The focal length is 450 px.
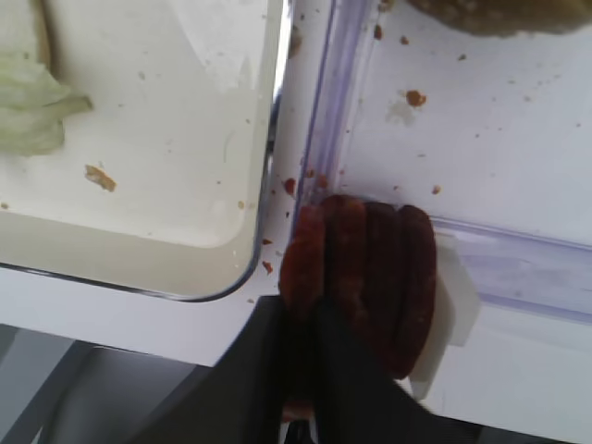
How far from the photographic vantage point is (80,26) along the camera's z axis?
0.159 metres

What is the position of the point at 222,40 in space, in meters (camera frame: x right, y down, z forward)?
(-0.026, -0.058, 0.157)

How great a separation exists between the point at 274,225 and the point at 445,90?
8.4 cm

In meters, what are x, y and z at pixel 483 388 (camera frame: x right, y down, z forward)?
(0.088, 0.086, 0.217)

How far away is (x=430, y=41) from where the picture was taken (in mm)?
152

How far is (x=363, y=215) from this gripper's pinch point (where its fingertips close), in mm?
43

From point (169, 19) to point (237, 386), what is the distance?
12.8cm

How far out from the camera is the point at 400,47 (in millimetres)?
154

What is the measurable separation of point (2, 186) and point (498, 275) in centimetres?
21.1

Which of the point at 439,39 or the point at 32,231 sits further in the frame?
the point at 32,231

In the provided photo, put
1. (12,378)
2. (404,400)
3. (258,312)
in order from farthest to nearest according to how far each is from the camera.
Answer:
(12,378) > (258,312) > (404,400)

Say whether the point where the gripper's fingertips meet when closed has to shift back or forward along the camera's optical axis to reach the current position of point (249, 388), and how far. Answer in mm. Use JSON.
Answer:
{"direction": "back", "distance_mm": 44}

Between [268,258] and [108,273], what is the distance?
2.56 inches

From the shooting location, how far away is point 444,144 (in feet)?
0.546

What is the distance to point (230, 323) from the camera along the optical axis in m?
0.100

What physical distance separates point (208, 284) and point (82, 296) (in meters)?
0.078

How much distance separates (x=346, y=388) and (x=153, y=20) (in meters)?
0.137

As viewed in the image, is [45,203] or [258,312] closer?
[258,312]

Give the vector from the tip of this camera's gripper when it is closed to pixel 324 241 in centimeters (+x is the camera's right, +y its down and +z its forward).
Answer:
(0.8, -2.3, 1.6)

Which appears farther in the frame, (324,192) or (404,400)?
(324,192)

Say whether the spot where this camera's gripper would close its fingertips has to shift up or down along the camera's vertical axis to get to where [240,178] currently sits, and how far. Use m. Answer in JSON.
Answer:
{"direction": "up", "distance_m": 0.045}

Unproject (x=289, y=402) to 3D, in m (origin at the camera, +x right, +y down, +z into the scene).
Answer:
(-0.002, 0.046, 0.107)

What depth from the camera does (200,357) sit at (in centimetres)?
8.6

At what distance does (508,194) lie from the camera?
0.565 feet

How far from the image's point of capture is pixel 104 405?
1.416 ft

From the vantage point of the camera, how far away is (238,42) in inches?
6.16

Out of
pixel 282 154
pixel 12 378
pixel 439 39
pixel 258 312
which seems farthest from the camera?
pixel 12 378
